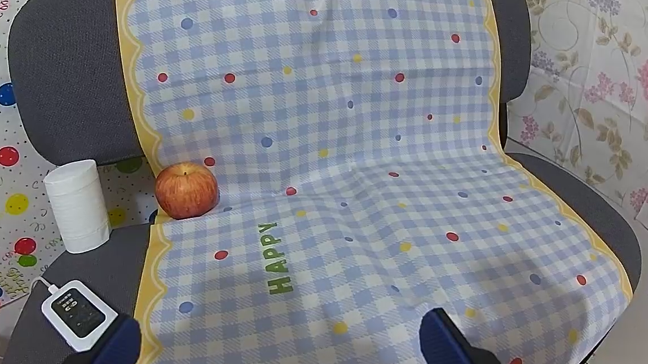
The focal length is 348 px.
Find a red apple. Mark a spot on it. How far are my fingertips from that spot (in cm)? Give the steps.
Where the fingertips would meet: at (278, 311), depth ≈ 13.1 cm
Red apple: at (186, 191), depth ≈ 41.6 cm
Ahead = object depth − fingertip depth = 41.6 − 13.1 = 28.5 cm
Right of the fingertips ≈ -11.3 cm
Down from the fingertips ≈ -7.1 cm
Straight-line distance = √(ahead² + right² + down²) = √(28.5² + (-11.3)² + (-7.1)²) = 31.5 cm
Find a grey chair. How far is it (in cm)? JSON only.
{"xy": [66, 66], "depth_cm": 35.0}
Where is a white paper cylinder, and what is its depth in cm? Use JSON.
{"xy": [78, 207], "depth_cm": 37.5}
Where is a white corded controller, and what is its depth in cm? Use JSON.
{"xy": [77, 318], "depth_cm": 29.3}
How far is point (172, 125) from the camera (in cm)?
41.6
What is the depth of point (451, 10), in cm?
41.9
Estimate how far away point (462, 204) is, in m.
0.408
